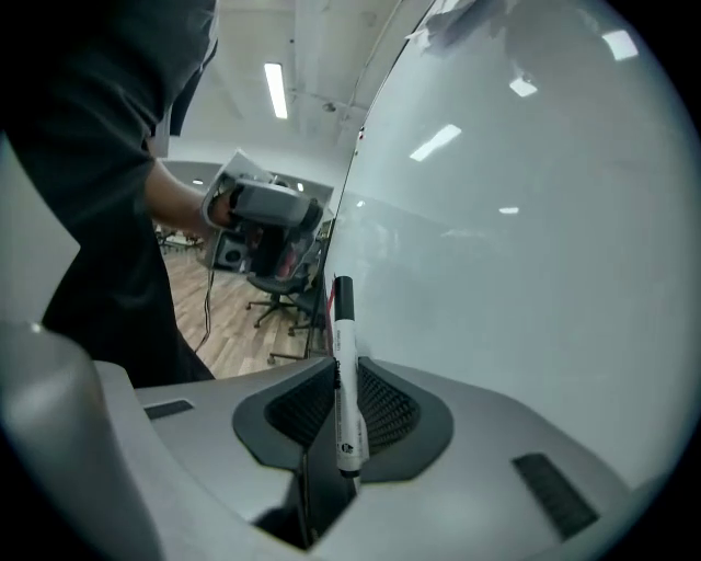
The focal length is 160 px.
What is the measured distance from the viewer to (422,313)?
0.12 meters

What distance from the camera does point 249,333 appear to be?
148.5cm

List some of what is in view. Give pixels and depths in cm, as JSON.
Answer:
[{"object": "whiteboard marker", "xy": [346, 384], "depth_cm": 10.2}]

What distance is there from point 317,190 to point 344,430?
396.5cm

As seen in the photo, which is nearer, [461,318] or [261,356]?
[461,318]

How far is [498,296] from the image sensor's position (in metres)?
0.06

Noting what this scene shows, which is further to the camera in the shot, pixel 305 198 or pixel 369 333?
pixel 369 333

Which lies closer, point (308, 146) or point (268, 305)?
point (268, 305)

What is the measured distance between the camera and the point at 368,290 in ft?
0.80

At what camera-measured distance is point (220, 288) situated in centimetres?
214.4

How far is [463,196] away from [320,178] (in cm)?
385.3

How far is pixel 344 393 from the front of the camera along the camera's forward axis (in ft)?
0.33

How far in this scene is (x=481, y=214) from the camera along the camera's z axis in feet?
0.26

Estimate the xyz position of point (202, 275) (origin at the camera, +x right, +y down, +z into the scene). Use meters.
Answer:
(-2.624, -0.053, 2.356)

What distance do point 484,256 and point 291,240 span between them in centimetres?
16.1

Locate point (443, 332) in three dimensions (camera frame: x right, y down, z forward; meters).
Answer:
(0.060, 0.035, 0.096)

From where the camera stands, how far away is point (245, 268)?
18.0cm

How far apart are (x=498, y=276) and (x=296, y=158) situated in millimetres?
4001
